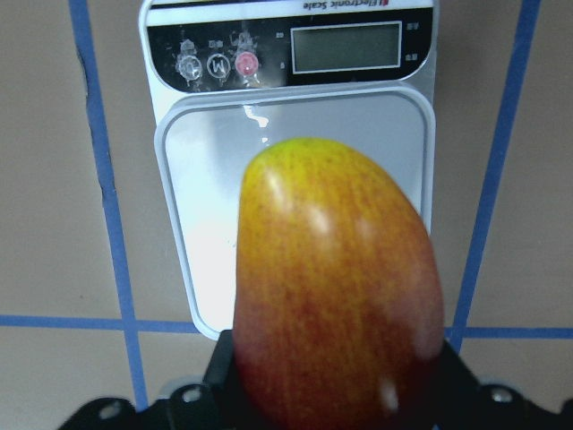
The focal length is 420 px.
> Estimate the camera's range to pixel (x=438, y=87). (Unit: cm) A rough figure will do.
23 centimetres.
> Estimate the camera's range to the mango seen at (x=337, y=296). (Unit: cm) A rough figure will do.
11 centimetres.
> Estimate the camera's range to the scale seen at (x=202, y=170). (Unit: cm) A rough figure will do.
22 centimetres.
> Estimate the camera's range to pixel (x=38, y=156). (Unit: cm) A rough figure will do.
25 centimetres.
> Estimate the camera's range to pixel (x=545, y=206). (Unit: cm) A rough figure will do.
26 centimetres.
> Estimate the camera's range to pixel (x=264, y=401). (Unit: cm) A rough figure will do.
12 centimetres.
